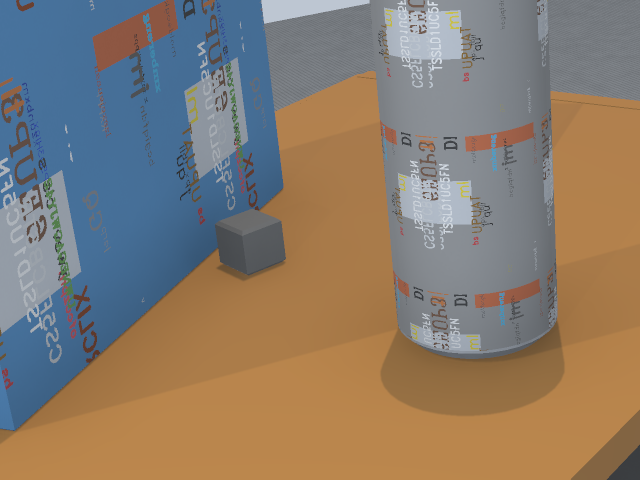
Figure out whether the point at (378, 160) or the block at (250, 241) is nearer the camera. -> The block at (250, 241).
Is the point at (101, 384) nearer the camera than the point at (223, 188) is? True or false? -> True.
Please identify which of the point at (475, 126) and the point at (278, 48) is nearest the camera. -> The point at (475, 126).
